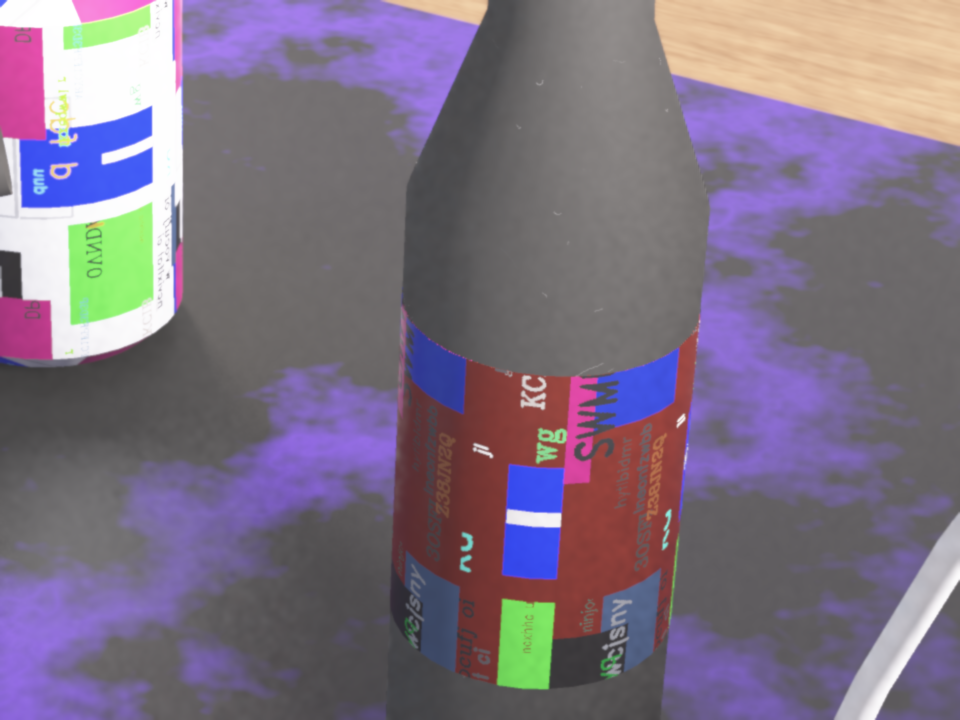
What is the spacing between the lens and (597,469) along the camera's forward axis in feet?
1.94

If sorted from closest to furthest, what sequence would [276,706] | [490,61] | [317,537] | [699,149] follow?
[490,61] < [276,706] < [317,537] < [699,149]

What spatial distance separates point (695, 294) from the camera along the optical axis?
23.20 inches

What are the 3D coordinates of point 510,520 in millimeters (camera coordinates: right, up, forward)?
(6, -32, 596)

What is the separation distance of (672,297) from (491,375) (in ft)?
0.12

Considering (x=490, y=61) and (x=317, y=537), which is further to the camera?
(x=317, y=537)

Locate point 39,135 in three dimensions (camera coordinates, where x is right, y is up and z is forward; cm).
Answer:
(-11.0, 5.6, 75.0)

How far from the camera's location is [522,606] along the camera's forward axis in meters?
0.61

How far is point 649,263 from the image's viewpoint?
0.57 m

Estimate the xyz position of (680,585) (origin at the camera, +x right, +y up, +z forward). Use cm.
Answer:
(4.8, -5.4, 72.0)

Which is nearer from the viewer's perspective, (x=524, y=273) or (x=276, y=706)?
(x=524, y=273)

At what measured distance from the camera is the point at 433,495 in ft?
1.98

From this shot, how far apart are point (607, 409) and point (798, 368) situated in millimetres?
234

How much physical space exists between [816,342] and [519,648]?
0.23 metres

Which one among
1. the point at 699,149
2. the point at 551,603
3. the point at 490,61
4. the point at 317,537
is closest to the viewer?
the point at 490,61

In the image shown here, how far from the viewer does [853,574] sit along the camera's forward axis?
2.386 ft

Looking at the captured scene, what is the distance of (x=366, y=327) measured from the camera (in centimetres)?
81.7

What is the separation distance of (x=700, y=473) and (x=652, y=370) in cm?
18.1

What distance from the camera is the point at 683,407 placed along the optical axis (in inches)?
23.69

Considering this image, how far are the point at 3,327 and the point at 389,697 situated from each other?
0.19 meters

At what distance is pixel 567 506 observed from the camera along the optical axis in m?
0.59

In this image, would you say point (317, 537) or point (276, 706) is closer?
point (276, 706)

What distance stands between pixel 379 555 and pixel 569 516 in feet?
0.45
